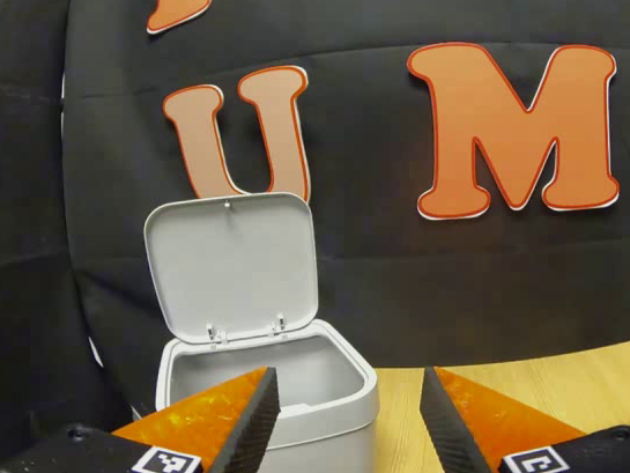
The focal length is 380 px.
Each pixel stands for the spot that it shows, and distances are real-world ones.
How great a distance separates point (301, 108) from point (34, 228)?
694mm

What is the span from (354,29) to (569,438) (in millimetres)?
689

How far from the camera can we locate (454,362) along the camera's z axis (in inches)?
28.00

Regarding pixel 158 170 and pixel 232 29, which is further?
pixel 158 170

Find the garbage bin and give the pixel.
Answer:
(286, 420)

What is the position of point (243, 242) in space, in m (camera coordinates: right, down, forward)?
(-0.092, 0.010, 0.471)

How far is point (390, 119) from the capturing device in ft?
1.935

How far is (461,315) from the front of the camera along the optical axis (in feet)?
2.189

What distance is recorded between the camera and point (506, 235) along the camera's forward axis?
594mm

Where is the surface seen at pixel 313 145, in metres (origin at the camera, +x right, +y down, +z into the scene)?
(-0.003, -0.184, 0.640)

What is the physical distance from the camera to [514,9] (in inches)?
18.12

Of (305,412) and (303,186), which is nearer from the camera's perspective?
(305,412)

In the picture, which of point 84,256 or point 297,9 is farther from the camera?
point 84,256

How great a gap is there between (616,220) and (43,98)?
4.234 ft

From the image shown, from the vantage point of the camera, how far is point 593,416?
440 mm

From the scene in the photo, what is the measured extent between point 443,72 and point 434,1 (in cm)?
16.1

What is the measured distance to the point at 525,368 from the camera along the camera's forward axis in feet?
2.185

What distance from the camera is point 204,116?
694 mm
